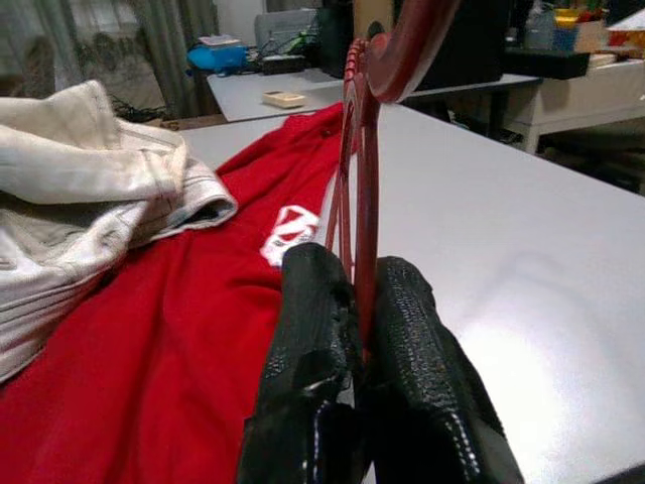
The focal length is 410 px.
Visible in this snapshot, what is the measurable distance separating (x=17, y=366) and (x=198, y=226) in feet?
0.477

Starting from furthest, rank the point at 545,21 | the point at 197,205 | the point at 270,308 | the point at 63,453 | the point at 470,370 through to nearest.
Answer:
1. the point at 545,21
2. the point at 197,205
3. the point at 270,308
4. the point at 63,453
5. the point at 470,370

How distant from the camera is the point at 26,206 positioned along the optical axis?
0.260 m

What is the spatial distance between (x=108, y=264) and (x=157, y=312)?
4.2 centimetres

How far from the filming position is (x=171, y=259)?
287 mm

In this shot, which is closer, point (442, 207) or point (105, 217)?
point (105, 217)

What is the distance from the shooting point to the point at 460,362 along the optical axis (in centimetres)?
6.2

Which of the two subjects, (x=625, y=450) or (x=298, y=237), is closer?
(x=625, y=450)

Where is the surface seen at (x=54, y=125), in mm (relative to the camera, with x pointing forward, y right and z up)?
(336, -222, 93)

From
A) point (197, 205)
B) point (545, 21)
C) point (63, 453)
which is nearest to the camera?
point (63, 453)

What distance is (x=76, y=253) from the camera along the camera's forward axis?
0.236 metres

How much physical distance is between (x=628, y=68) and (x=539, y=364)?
3.298 ft

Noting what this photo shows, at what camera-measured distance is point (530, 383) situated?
0.204 metres

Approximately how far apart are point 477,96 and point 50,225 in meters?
0.825

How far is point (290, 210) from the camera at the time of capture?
36.5 centimetres

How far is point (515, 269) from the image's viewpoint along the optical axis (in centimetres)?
28.6

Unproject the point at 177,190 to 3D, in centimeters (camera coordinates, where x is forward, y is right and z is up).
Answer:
(30.2, -10.8, 3.6)

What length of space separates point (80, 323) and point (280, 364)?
0.209 meters

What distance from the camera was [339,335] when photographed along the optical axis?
63 millimetres

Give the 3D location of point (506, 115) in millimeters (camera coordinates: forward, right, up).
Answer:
(959, 425, 289)

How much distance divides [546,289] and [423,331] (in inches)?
9.37

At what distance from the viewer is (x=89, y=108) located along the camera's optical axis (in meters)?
0.366

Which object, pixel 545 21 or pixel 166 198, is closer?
pixel 166 198
